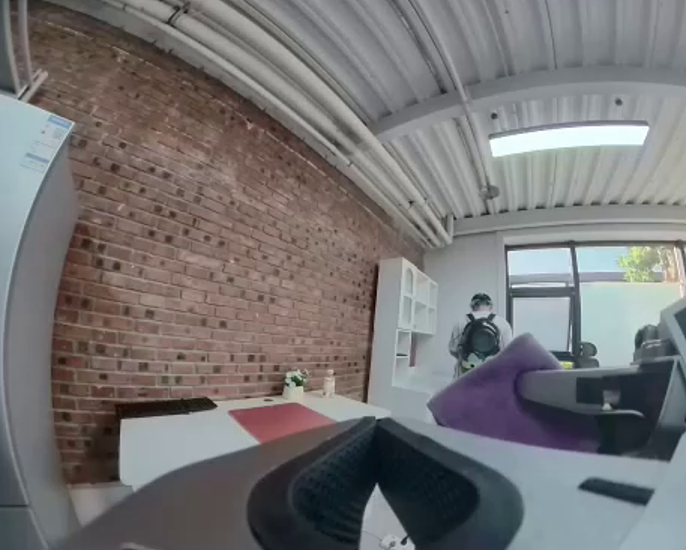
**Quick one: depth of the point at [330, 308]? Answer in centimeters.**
174.5 cm

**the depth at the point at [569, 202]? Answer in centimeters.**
198.1 cm

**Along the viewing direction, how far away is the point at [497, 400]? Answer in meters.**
0.156 m

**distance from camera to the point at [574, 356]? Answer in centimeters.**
183.1 cm

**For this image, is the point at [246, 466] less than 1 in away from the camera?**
No

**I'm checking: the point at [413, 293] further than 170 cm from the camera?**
Yes

